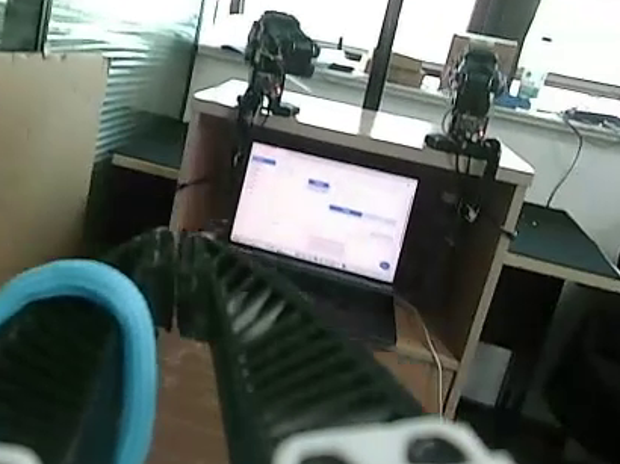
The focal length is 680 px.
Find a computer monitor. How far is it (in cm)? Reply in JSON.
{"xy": [316, 210], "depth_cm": 156.7}
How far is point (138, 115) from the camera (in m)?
2.230
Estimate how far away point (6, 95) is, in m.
1.464
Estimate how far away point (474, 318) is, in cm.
139.6
